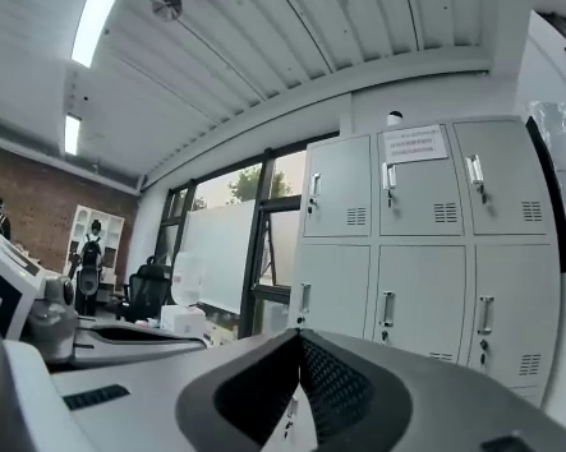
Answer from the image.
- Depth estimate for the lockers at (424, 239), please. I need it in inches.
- That's 19.7 in.
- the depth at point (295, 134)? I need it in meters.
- Its depth is about 1.968 m.
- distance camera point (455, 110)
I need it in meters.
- Looks like 0.897 m.
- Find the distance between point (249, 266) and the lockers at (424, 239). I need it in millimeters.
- 1587 mm
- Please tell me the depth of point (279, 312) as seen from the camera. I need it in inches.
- 68.3 in or so.
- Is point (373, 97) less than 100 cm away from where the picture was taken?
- no
